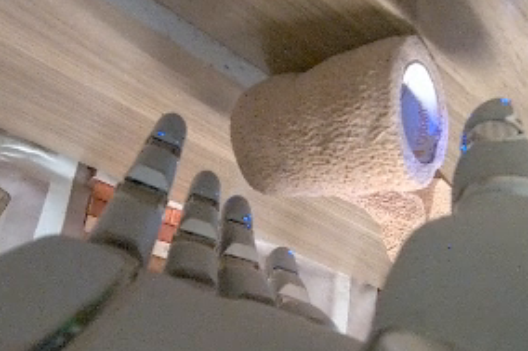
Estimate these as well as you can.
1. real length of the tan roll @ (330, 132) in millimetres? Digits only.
83
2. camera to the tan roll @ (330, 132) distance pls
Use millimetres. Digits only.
143
